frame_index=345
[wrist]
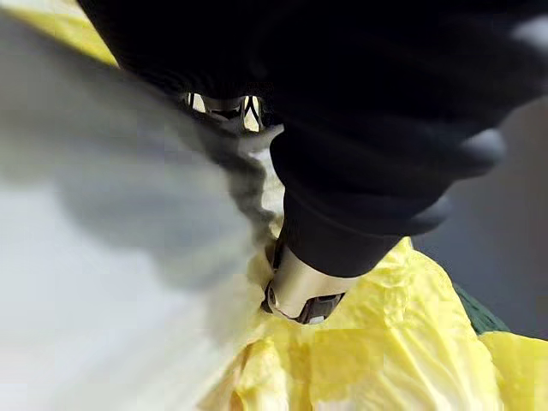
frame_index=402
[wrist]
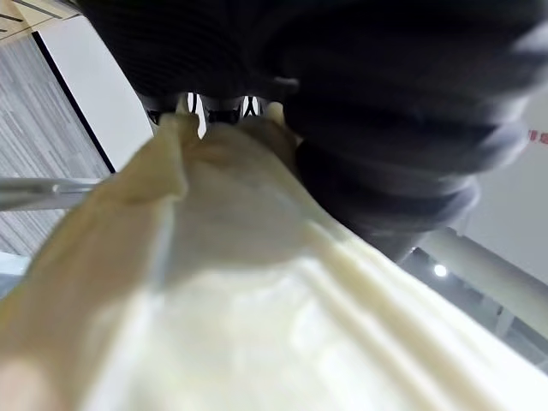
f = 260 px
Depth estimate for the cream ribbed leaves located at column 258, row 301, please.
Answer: 0.068 metres.
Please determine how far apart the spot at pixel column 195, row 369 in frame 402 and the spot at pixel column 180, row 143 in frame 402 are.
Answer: 0.069 metres.
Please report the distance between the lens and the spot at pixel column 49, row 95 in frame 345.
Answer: 0.078 metres.
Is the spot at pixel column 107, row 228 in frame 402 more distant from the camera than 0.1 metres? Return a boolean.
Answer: False
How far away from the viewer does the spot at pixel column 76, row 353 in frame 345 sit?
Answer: 0.076 metres.
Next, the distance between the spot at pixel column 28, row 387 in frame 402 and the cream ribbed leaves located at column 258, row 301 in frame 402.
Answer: 0.074 metres.
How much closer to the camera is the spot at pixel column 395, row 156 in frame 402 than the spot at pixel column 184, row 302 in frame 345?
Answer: 0.032 metres.
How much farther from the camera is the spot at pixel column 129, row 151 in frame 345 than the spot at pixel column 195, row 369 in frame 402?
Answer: 0.032 metres.
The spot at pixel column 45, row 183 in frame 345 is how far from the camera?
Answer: 0.076 metres.
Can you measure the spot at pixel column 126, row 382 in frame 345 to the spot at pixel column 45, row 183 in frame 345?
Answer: 0.067 metres.
